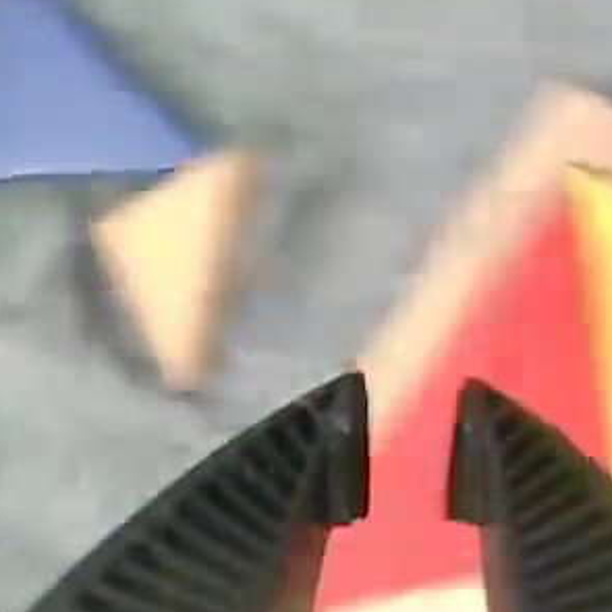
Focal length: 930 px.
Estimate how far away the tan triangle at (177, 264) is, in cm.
16.5
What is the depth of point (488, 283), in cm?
16.1
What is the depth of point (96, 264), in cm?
17.0
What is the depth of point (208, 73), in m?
0.164
